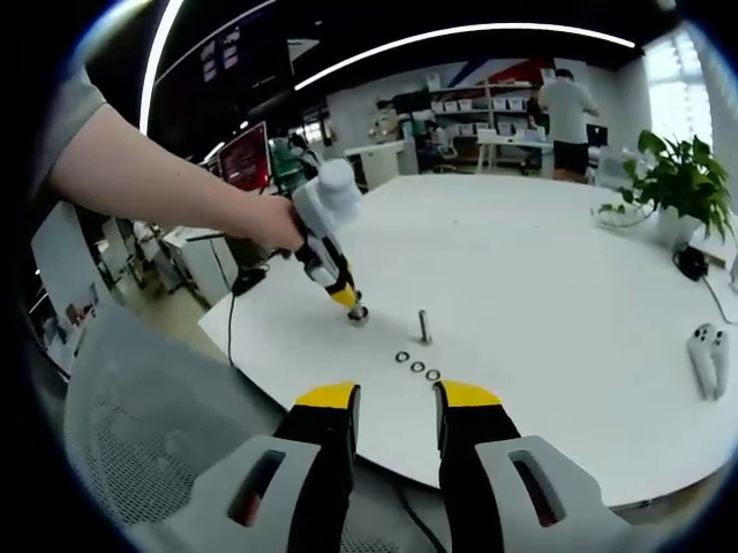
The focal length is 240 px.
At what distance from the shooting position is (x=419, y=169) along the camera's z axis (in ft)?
12.162

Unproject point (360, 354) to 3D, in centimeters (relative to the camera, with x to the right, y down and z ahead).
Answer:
(-4.0, 11.4, 34.3)

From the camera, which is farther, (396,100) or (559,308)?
(396,100)

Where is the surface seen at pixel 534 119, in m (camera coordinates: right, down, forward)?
(2.700, -2.896, 3.197)

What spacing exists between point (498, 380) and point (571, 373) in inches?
4.08

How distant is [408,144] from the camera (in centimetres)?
346.1

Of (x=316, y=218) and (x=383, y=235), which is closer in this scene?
(x=316, y=218)

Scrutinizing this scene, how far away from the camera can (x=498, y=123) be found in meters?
3.679

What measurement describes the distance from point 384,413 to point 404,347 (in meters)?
0.104

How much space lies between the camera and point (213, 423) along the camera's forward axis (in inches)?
10.10

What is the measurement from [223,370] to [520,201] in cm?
93.2

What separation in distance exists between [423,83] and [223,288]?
16.996ft

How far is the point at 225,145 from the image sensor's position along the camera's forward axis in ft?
2.305

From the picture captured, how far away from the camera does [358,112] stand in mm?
4663

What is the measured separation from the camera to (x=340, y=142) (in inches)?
201.64

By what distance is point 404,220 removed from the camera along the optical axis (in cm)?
71.8

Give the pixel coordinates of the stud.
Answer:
[359,310]
